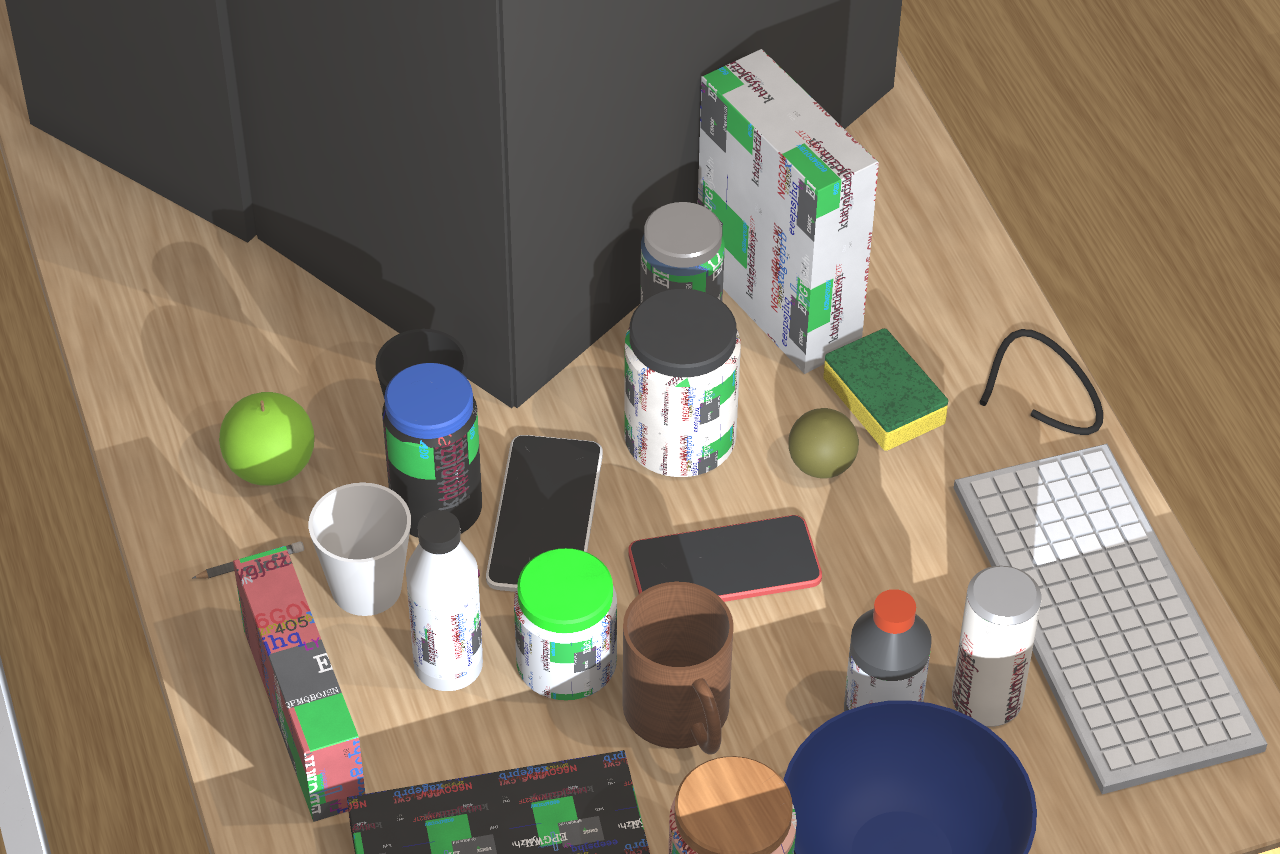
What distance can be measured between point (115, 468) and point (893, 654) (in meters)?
0.654

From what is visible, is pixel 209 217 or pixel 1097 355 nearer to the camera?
pixel 209 217

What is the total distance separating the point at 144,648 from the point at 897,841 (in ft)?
4.109

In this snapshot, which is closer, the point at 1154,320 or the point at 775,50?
the point at 775,50

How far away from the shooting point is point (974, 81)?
375.2cm

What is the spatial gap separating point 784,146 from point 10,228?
60.32 inches

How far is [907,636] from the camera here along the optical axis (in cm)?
213.3

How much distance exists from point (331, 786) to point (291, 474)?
0.303 m

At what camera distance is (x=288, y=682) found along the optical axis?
2126 millimetres

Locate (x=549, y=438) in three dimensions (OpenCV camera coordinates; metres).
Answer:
(-0.072, 0.009, 2.381)

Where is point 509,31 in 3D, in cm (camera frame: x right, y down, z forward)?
(-9.2, -27.9, 210.9)

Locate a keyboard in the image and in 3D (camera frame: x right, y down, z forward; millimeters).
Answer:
[1111,620], at (356, 146, 2257)

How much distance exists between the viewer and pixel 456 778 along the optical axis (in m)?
2.134

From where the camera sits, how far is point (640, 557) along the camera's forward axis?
230.4 cm

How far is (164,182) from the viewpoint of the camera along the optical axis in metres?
2.544

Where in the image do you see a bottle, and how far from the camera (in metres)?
(444, 605), 2.150 metres

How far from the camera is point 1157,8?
151.31 inches

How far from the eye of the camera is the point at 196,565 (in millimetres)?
2306

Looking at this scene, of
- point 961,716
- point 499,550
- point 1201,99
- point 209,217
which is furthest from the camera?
point 1201,99
